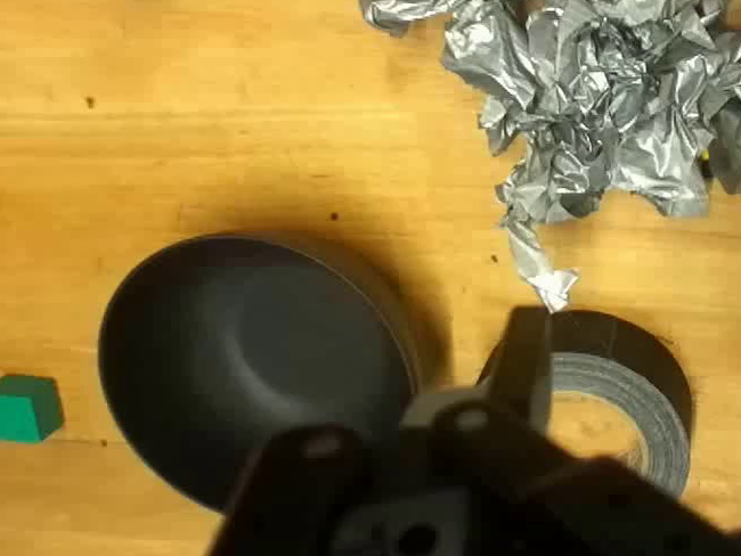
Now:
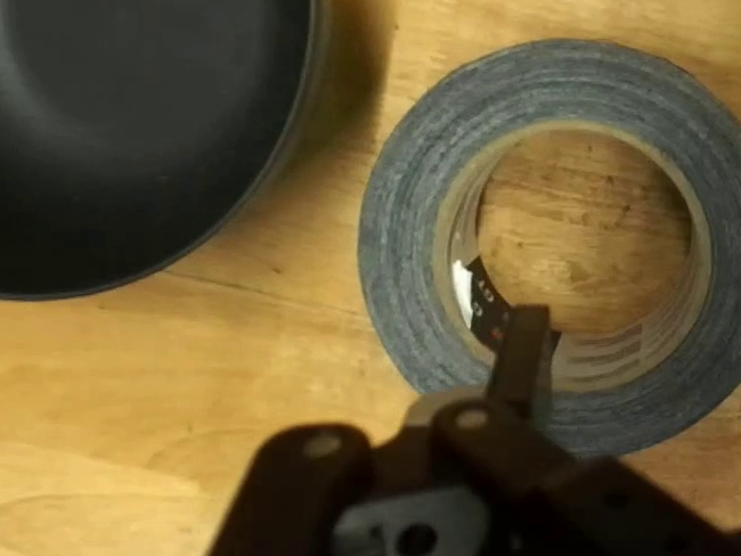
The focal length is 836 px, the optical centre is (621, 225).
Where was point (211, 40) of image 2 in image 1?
[352, 342]
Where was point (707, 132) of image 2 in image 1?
[628, 386]
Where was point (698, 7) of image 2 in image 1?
[620, 281]
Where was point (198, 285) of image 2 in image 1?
hidden
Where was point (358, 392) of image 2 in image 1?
hidden
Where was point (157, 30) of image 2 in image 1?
[322, 342]
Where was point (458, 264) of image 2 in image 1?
hidden
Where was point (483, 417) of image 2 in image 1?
on the gripper
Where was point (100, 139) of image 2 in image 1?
[307, 402]
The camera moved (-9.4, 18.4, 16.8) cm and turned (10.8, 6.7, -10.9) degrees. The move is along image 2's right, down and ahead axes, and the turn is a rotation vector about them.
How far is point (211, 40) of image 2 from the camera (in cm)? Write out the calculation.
Same point in image 1: (352, 342)
Lens distortion: small
With the camera's turn undone = (352, 342) rotated by (-10.8, -6.7, 10.9) degrees = (191, 449)
Shift in y = 449 - 40 = 409 px
Pixels from centre = 449 - 225 = 224 px
Depth = (focal length · move down - pixels from centre · move ahead) / shift = (836 · 18.4 - 224 · 16.8) / 409 = (15382.4 - 3763.2) / 409 = 11619.2 / 409 = 28.4 cm
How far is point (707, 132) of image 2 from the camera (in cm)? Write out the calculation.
Same point in image 1: (628, 386)
Lens distortion: small
With the camera's turn undone = (628, 386) rotated by (-10.8, -6.7, 10.9) degrees = (479, 548)
Shift in y = 548 - 132 = 416 px
Pixels from centre = 548 - 225 = 323 px
Depth = (focal length · move down - pixels from centre · move ahead) / shift = (836 · 18.4 - 323 · 16.8) / 416 = (15382.4 - 5426.4) / 416 = 9956 / 416 = 23.9 cm
